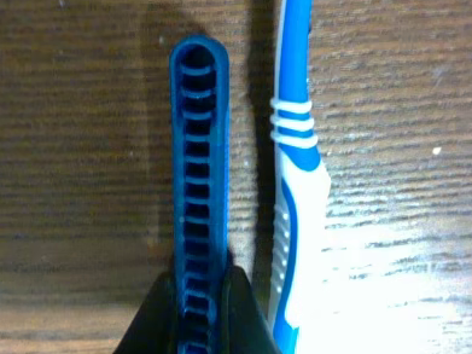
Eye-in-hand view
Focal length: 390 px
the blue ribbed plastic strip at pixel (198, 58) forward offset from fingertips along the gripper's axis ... 10mm
